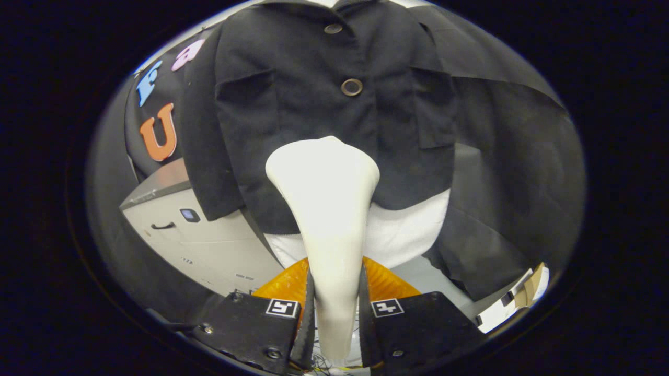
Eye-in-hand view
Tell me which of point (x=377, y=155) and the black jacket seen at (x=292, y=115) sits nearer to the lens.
black jacket seen at (x=292, y=115)
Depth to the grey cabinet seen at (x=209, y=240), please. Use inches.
11.1
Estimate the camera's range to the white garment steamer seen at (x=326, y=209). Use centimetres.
11.9
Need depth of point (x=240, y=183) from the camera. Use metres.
0.182
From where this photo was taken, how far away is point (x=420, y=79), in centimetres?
16.9
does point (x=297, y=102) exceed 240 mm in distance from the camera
No
